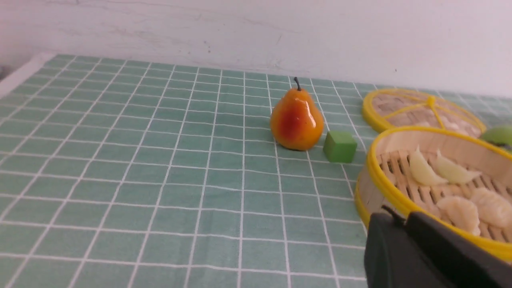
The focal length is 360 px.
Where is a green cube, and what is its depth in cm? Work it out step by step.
Position in the image: (340, 144)
Edge pixels: (323, 145), (356, 147)
Span in pixels = √((356 - 323)² + (147 - 145)²) = 33 px
Actual span ≈ 4.6 cm
Distance from the camera = focal length · actual span / span in pixels = 360 · 4.6 / 33 = 50.2 cm
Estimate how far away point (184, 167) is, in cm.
47.2
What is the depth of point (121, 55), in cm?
74.9
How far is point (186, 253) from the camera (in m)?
0.356
